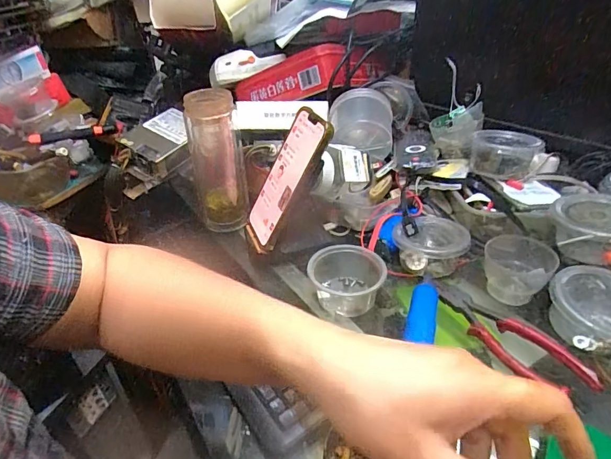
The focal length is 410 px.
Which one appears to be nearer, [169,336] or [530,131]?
[169,336]

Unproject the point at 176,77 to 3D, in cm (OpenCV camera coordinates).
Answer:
(-24.1, -28.1, 75.6)

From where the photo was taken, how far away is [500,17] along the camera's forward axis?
498 mm

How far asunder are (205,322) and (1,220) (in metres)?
0.154

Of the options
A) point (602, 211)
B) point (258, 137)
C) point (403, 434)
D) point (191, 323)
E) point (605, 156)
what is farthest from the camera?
point (258, 137)

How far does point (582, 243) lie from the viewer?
42.5cm

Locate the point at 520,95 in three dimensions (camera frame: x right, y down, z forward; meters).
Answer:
(0.253, -0.159, 0.510)

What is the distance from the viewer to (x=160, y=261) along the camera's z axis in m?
0.336

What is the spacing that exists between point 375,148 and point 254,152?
168 mm

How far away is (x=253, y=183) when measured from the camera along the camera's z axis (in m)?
0.582

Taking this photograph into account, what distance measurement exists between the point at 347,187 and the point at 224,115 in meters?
0.166

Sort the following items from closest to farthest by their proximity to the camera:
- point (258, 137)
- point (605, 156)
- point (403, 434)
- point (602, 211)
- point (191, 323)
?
point (403, 434) < point (191, 323) < point (602, 211) < point (605, 156) < point (258, 137)

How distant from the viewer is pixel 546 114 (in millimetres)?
505

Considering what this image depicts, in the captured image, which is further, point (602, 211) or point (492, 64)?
point (492, 64)

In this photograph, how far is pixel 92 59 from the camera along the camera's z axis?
0.852 meters

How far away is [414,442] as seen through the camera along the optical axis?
221 millimetres

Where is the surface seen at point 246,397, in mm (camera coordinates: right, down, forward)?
(-69, 193, 473)

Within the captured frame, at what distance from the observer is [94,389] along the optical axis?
0.837 m

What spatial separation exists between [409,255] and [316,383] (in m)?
0.260

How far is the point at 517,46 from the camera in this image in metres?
0.494

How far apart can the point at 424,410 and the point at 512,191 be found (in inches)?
13.44

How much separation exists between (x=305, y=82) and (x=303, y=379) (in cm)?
46.2

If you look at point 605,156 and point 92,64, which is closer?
point 605,156
